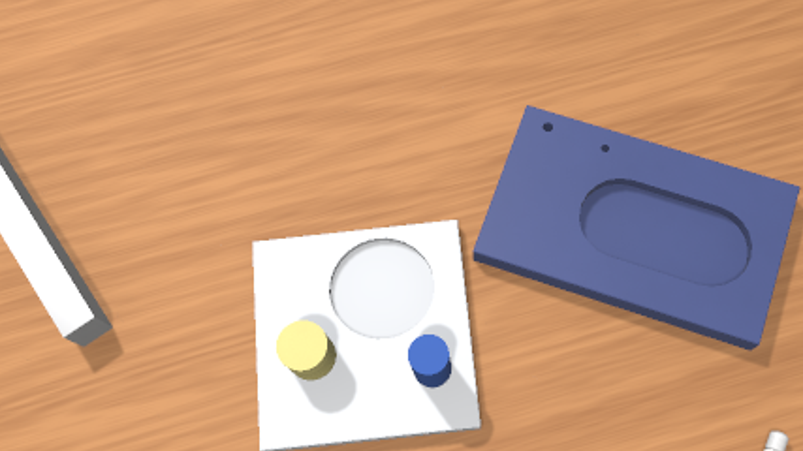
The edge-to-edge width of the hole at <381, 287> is 2.0 inches.
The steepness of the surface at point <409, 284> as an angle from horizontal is 0°.
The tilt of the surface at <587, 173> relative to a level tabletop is 0°.
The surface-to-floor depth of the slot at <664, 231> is 0.3 inches.
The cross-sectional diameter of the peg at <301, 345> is 0.9 inches.
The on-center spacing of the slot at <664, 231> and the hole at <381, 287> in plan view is 5.4 inches.
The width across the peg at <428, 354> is 0.7 inches.
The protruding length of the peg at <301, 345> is 0.9 inches.
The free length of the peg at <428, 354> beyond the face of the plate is 1.2 inches.
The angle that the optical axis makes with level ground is 68°.
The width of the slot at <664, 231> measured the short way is 1.6 inches.
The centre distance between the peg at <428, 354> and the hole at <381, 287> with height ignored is 1.8 inches.
